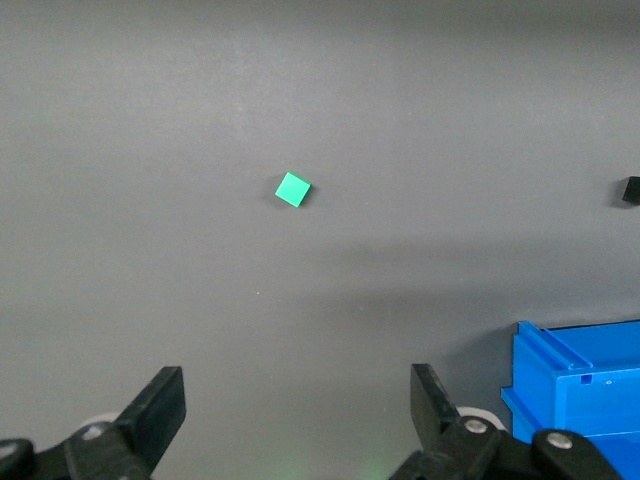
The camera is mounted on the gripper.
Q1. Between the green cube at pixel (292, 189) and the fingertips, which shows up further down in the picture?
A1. The fingertips.

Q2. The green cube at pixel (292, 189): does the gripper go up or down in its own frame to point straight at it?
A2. Up.

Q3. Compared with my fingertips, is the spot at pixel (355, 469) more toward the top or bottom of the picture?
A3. Bottom.

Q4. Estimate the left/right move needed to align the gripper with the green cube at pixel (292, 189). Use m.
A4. Left by 0.033 meters.

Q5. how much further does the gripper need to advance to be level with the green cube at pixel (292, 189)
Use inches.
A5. ~15.2 inches.

